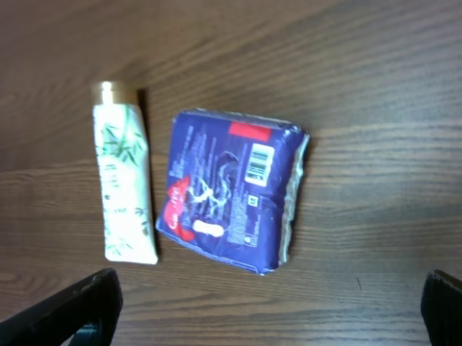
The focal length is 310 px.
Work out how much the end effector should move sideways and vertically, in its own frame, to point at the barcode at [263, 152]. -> left by 0.006m, down by 0.022m
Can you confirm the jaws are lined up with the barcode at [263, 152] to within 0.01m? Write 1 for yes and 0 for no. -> 0
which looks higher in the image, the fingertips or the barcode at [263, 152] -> the barcode at [263, 152]
